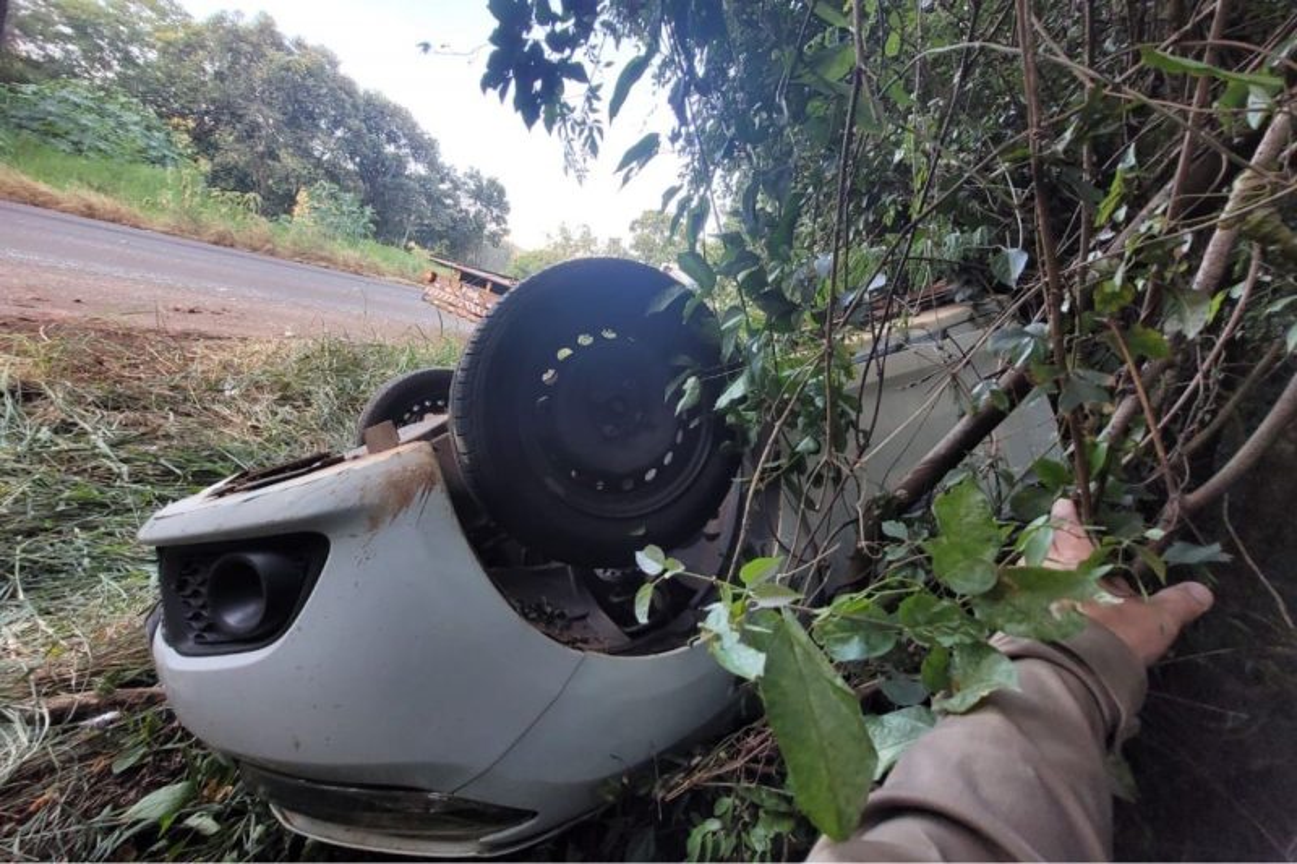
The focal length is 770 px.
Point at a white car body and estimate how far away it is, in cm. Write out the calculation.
Position in the image: (451, 647)
Edges: (185, 725), (1048, 446)
Span in pixels = √((1048 - 185)² + (725 - 446)²) = 907 px
Actual span ≈ 188.0 cm
Depth = focal length · actual span / span in pixels = 770 · 188.0 / 907 = 159.6 cm
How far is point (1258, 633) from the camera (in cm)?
163.9
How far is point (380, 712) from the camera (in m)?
1.501
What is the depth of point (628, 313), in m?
1.937
